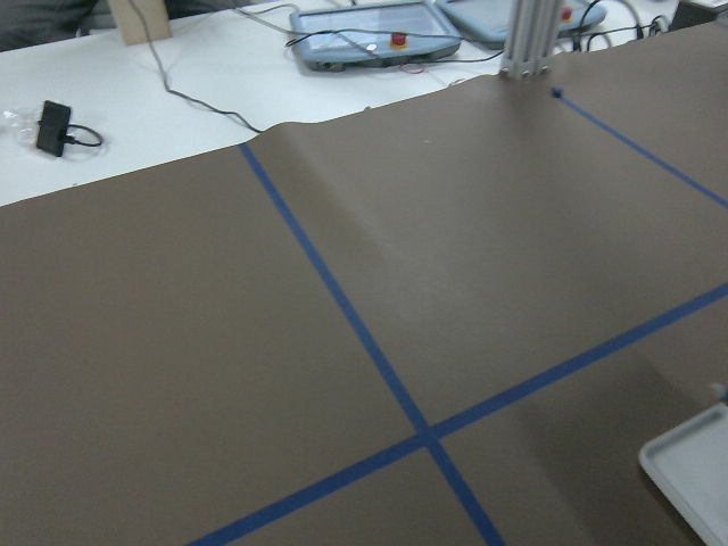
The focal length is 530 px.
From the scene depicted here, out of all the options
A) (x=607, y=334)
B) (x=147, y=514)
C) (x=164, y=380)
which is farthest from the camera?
(x=607, y=334)

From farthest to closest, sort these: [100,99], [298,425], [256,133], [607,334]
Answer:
1. [100,99]
2. [256,133]
3. [607,334]
4. [298,425]

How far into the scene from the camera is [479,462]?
1.143 ft

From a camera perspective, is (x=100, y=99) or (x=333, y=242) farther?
(x=100, y=99)

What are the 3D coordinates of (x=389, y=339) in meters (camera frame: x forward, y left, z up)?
(0.417, -0.020, -0.050)

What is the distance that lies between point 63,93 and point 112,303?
64.2 cm

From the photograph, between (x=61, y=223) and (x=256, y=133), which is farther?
(x=256, y=133)

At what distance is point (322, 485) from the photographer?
1.111 feet

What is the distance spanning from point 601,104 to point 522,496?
0.52 meters

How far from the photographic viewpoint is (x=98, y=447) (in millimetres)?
356

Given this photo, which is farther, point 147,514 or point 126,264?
point 126,264

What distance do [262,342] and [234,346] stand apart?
2.1 cm

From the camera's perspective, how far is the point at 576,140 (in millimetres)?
608

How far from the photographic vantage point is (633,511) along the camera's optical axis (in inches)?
12.82

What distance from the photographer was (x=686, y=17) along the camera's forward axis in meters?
1.02

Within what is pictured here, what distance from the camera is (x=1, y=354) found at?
40.7 centimetres

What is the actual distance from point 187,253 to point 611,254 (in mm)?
386

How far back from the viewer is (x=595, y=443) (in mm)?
357

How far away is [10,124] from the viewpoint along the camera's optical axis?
32.71 inches

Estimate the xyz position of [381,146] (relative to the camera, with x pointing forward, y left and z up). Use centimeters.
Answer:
(60.2, -1.9, 14.8)

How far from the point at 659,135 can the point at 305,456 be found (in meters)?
0.54

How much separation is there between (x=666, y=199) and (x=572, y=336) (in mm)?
221

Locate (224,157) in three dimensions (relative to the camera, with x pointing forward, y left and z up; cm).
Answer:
(58.6, 15.5, 13.1)
